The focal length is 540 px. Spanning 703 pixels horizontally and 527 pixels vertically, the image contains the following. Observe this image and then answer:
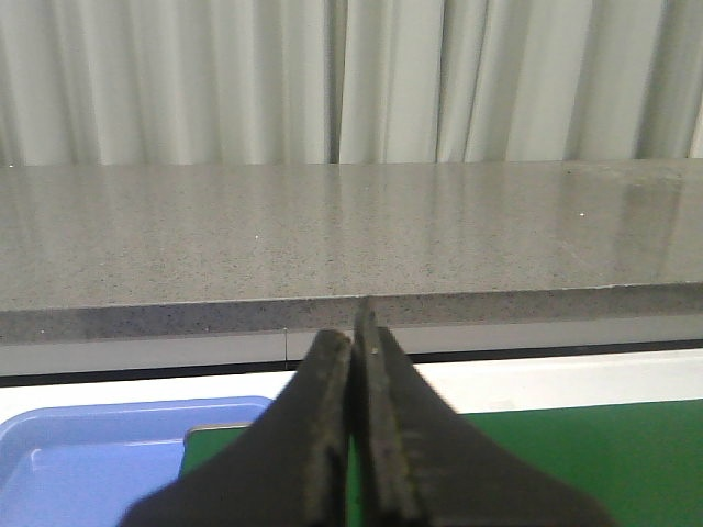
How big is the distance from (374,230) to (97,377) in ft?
1.322

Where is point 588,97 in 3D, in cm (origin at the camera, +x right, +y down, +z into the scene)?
(52.2, -31.4, 120.1)

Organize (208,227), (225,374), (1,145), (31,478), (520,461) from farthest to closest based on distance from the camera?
1. (1,145)
2. (208,227)
3. (225,374)
4. (31,478)
5. (520,461)

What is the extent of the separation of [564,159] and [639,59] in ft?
0.826

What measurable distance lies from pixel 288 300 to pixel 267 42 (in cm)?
66.3

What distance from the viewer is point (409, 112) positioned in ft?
3.750

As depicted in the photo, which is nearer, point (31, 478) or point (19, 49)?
point (31, 478)

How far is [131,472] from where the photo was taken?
0.484m

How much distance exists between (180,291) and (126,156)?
0.647 metres

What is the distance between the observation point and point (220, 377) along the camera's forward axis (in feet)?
2.018

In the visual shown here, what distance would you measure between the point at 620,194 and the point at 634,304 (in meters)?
0.381

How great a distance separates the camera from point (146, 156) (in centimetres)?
115.9

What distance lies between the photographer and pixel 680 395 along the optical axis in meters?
0.583

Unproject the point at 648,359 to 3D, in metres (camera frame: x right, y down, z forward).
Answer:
(0.352, 0.143, 0.646)

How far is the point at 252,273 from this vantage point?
25.65 inches

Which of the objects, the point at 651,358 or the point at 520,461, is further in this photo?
the point at 651,358

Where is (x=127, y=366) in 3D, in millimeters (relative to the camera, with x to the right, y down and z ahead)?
(-252, 143, 609)

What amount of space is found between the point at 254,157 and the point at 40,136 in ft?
1.413

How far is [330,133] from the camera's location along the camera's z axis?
3.809 ft

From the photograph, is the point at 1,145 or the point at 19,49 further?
the point at 1,145

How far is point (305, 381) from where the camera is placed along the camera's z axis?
93 millimetres

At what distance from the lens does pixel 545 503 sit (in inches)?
2.35

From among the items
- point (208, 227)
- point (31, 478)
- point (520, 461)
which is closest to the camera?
point (520, 461)
